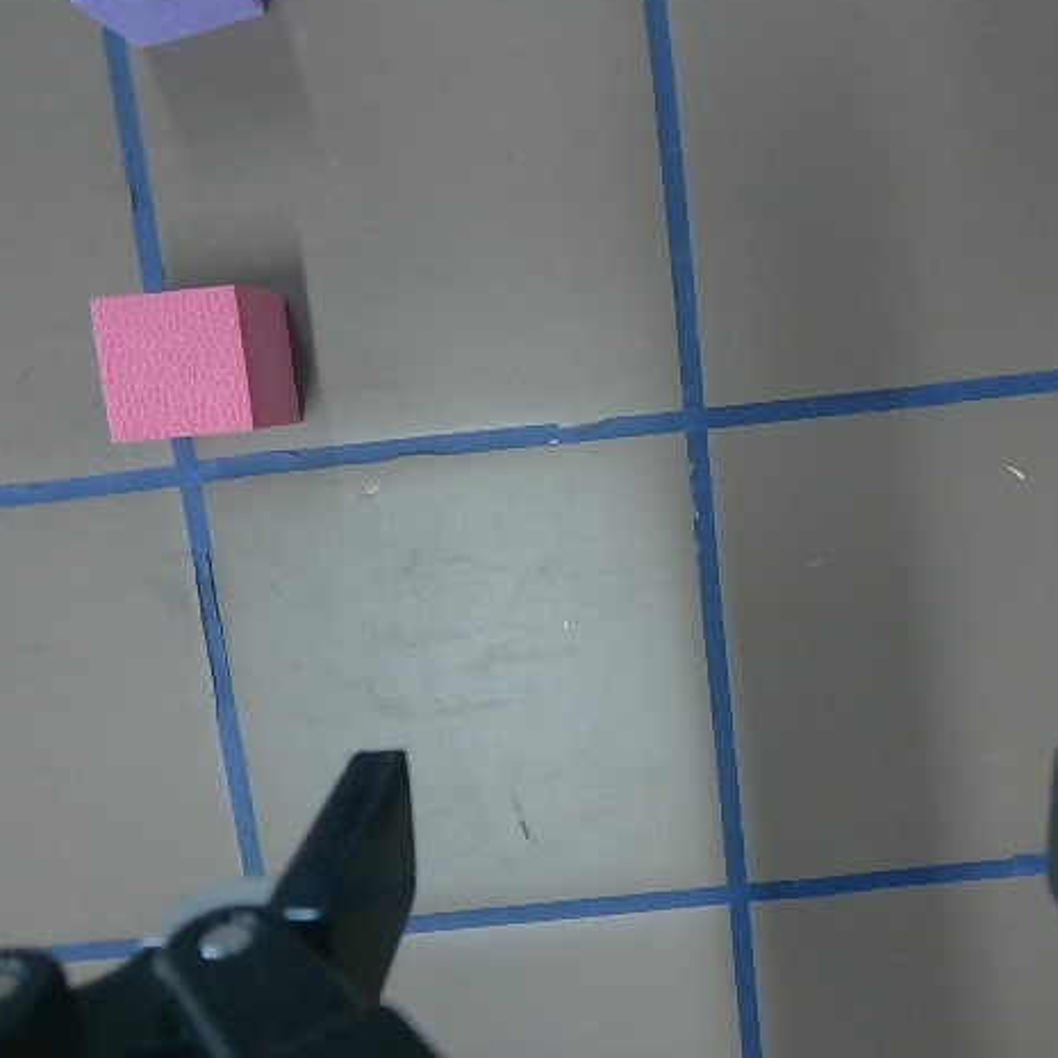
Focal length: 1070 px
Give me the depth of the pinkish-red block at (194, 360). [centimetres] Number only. 43.2
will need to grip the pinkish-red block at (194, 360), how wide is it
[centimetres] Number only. 7.9
